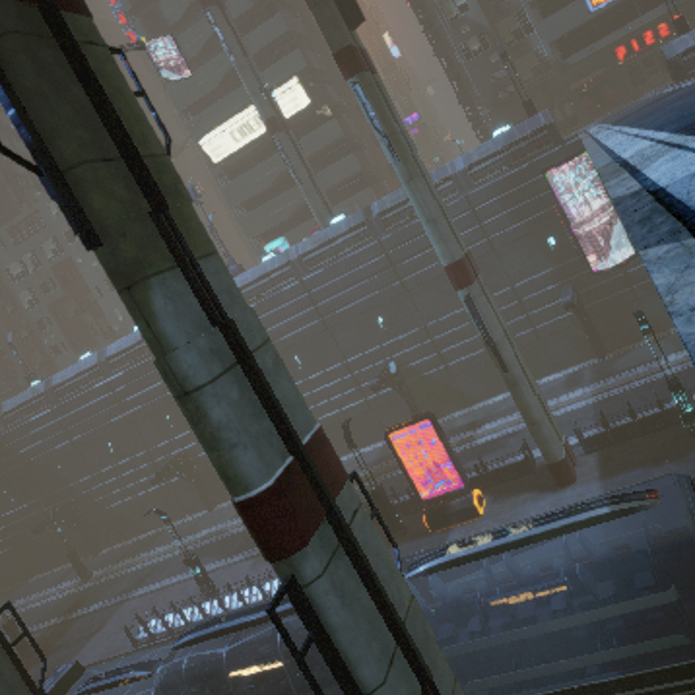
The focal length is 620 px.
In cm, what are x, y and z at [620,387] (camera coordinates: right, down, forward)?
(1380, 188, 3040)

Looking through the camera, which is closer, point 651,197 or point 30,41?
point 651,197

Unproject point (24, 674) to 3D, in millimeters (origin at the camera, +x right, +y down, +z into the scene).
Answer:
(-7687, 7747, 17118)

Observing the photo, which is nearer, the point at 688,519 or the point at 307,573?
the point at 307,573

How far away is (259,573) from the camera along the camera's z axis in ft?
111

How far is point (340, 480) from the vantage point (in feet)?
37.2

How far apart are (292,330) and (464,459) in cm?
1485

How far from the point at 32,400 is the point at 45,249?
1948cm

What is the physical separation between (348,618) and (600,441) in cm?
1910

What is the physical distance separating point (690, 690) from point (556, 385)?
2280 cm

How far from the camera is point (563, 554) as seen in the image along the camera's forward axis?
15782 millimetres

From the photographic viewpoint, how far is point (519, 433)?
31865 millimetres

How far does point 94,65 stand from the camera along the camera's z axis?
32.3 ft

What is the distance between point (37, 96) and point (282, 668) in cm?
1540

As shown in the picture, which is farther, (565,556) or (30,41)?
(565,556)

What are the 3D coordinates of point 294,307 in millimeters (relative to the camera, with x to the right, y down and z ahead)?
(-3254, -2834, 40874)

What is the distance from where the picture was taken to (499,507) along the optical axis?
2657 centimetres

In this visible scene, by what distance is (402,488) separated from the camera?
33.7 metres

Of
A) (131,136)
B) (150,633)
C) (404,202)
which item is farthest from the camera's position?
(404,202)

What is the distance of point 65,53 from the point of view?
940 cm

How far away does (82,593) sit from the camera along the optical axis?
1842 inches

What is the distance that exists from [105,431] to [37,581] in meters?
15.6

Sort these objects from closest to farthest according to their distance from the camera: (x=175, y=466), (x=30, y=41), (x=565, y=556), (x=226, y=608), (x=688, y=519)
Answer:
(x=30, y=41)
(x=565, y=556)
(x=688, y=519)
(x=226, y=608)
(x=175, y=466)
